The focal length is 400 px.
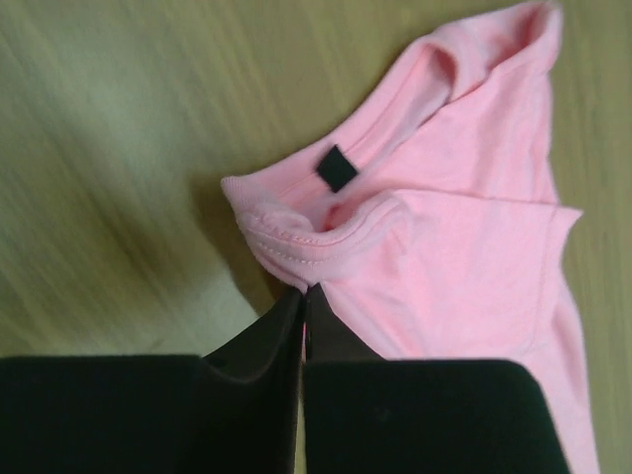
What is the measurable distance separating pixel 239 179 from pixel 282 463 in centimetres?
11.2

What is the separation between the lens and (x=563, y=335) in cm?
31.7

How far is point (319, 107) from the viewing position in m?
0.182

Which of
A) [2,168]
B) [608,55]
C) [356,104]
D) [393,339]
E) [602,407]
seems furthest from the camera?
[602,407]

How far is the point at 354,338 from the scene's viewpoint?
9.1 centimetres

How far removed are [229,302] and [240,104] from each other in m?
0.086

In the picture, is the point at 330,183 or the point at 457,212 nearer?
the point at 330,183

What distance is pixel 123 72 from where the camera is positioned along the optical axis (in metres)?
0.140

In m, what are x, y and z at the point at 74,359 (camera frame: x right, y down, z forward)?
(-0.021, 0.011, 0.034)

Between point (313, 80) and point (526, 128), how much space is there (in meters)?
0.149

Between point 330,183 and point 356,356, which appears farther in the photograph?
point 330,183

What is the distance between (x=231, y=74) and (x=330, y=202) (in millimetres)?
69

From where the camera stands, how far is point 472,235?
0.780 ft

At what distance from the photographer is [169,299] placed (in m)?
0.165

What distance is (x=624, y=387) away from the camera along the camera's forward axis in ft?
1.524

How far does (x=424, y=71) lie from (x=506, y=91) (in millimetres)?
58

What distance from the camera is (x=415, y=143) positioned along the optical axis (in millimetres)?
201

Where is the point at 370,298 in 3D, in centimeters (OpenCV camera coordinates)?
(2.9, 3.2, 20.6)

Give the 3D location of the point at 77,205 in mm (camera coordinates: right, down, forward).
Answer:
(-85, -11, 140)

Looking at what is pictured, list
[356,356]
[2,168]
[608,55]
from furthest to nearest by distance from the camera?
[608,55]
[2,168]
[356,356]

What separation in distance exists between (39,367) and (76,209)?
4.90 inches

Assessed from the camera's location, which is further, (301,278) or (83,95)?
(301,278)

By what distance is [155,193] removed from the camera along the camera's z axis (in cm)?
15.3
